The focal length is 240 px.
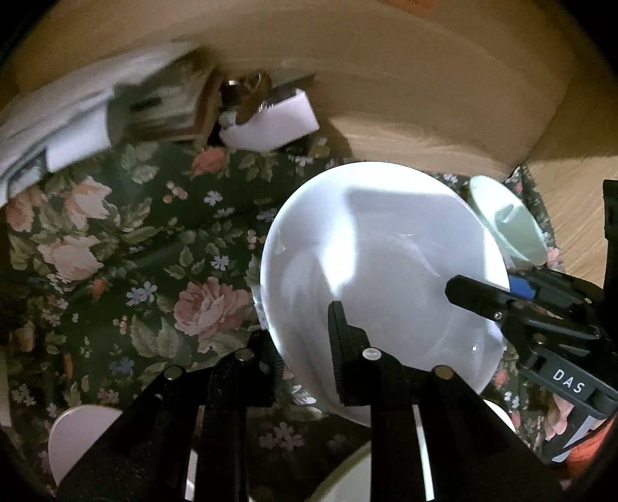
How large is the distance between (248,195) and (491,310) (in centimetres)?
16.7

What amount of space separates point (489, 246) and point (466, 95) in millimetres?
220

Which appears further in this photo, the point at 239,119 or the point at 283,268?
the point at 239,119

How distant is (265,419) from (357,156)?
28.9cm

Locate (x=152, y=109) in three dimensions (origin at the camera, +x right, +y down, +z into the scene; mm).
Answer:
(-89, -80, 96)

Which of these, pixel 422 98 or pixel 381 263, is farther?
pixel 422 98

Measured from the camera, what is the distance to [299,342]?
0.099 m

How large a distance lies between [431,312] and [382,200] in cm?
8.1

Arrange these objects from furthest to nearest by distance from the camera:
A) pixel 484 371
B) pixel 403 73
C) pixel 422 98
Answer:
pixel 422 98, pixel 403 73, pixel 484 371

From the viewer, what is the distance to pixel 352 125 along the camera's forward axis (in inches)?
9.47

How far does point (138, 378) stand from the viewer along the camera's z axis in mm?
120

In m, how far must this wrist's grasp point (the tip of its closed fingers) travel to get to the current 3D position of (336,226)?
0.053

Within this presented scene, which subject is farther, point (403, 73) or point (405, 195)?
point (403, 73)

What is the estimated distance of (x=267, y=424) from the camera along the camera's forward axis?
0.406 ft

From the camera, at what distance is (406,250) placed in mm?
153

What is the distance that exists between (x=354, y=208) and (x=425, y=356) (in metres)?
0.104

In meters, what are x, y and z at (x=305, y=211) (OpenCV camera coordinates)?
(-0.001, -0.020, 0.121)

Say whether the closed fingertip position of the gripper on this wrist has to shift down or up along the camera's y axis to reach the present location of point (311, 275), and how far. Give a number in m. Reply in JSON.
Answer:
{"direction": "up", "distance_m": 0.020}

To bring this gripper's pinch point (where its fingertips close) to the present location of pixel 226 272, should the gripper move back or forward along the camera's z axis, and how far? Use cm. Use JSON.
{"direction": "forward", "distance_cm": 4.5}

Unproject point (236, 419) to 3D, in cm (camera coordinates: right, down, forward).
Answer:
(-1.9, 4.4, 4.8)

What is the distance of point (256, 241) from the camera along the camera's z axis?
0.640 ft

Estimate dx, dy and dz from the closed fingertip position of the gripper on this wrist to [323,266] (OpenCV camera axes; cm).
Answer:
(0.9, -2.5, 0.8)

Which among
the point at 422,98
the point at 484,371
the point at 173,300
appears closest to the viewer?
the point at 484,371

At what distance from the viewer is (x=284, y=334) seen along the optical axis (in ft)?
0.295

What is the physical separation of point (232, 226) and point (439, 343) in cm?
18.3

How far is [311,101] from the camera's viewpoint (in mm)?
210

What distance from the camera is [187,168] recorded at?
0.116 metres
